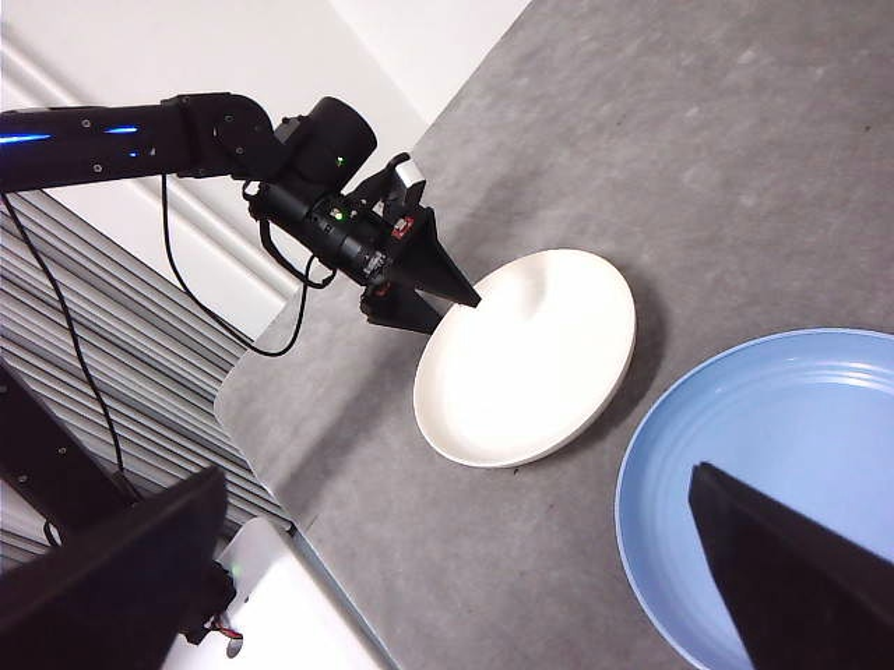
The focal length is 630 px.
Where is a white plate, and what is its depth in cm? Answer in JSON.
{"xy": [520, 370], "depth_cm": 49.9}
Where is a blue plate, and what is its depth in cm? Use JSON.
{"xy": [789, 411], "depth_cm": 35.3}
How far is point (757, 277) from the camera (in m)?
0.423
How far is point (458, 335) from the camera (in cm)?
54.7
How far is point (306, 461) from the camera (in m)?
0.613
